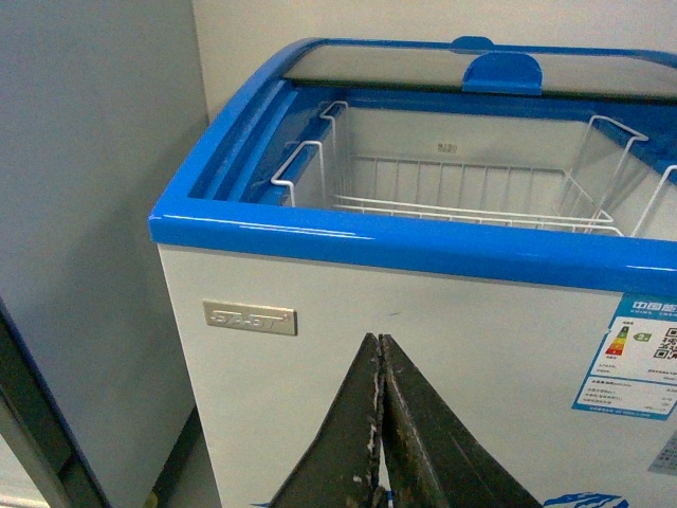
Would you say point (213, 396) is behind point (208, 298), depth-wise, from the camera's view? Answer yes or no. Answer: yes
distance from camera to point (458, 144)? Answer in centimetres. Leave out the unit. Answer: 73.7
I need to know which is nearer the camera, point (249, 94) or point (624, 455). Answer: point (624, 455)
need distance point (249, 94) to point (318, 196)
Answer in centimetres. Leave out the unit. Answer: 15.0
